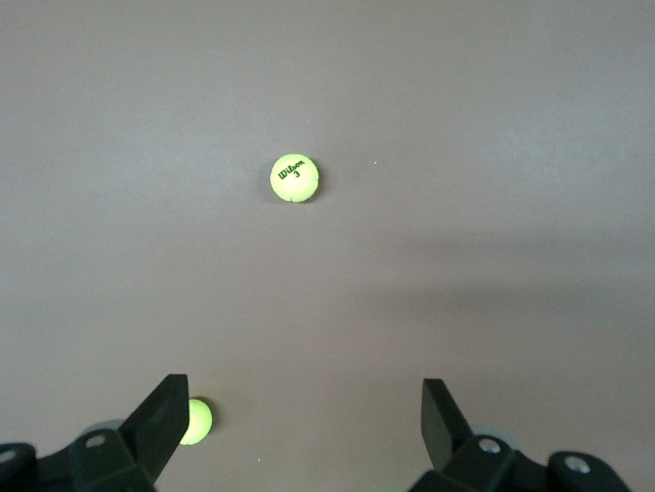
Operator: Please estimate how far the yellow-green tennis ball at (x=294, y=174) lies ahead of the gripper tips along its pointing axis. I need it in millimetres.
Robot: 398 mm
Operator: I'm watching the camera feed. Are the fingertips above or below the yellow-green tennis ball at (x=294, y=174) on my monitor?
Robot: below
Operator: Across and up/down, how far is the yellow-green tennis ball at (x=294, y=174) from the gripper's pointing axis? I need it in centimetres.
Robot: left by 4.1 cm / up by 13.2 cm
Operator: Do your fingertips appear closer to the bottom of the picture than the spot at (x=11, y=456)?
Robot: no
